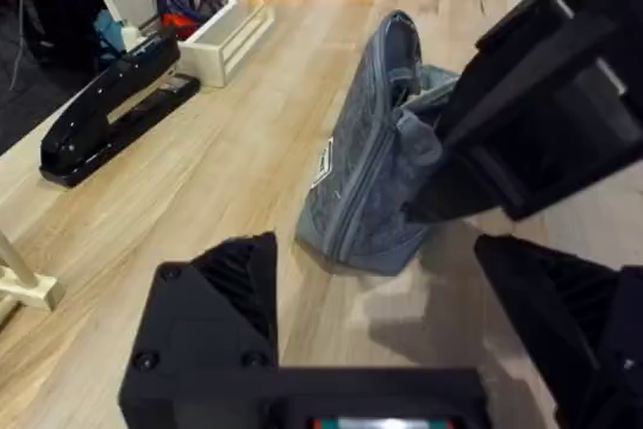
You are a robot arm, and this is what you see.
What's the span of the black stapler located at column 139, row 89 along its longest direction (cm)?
~16.5cm
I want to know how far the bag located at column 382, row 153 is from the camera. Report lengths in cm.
~24.7cm
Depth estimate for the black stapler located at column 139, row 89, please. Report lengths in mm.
~398mm
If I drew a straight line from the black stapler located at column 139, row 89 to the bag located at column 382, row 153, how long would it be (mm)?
~253mm
